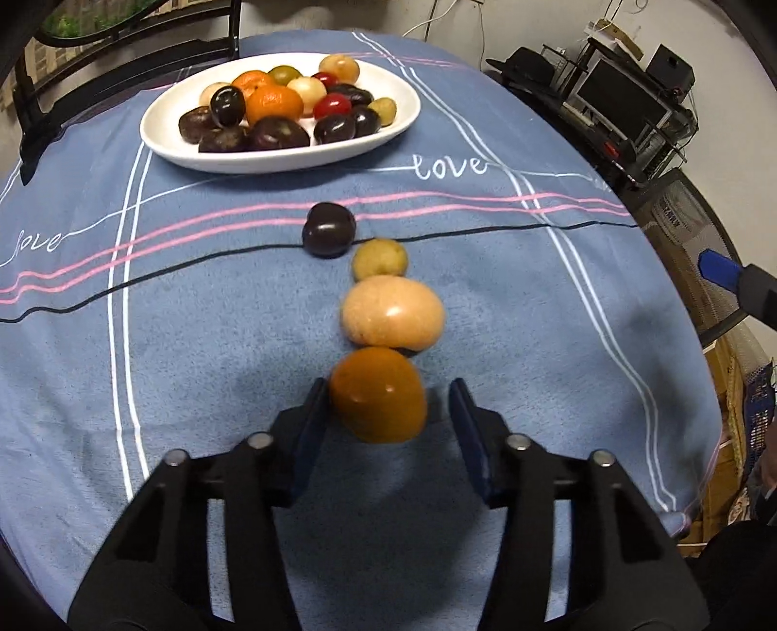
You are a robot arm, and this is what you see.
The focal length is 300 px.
Question: Which way, up or down in the image, would the white plate at (408, 116) have to slide to end up at the orange fruit at (379, 401)?
Answer: down

Question: Would a 6 cm gap between the fingers be too small for the dark plum? Write 1 for yes and 0 for no.
Answer: 0

Question: Tell me whether the small yellow-green fruit at (379, 257) needs to go down or up in the image to reach the orange fruit at (379, 401).
Answer: down

